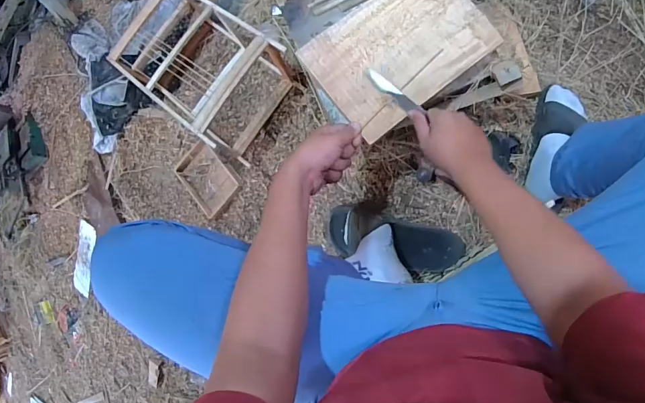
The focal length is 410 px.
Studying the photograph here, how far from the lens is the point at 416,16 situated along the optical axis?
605 mm

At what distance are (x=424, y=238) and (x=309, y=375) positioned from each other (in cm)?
45.0

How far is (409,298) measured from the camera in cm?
46.2

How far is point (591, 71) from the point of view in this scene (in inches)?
28.27

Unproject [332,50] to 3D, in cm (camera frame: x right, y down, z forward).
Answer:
(0.9, -23.5, 61.9)

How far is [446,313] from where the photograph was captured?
1.376ft

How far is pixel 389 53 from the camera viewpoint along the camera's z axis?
0.607 meters

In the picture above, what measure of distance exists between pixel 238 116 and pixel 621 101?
2.872ft

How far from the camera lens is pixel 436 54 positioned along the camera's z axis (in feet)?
1.969

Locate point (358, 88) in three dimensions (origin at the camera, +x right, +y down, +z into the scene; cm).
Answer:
(5.1, -17.1, 61.1)

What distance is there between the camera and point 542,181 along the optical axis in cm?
66.3

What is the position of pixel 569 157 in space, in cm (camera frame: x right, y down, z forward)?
(40.6, -7.2, 59.2)

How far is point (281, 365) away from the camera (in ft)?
1.208

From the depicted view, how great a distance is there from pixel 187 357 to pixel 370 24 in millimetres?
549

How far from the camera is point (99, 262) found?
1.586 feet
